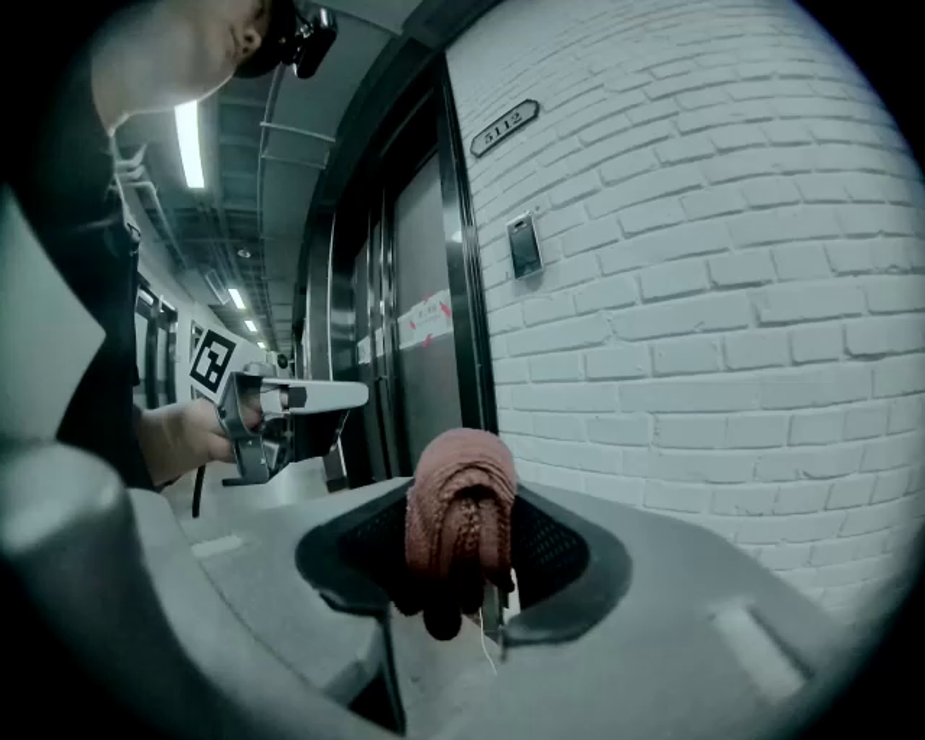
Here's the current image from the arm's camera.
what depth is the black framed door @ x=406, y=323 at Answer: The black framed door @ x=406, y=323 appears at a camera distance of 124.8 centimeters.
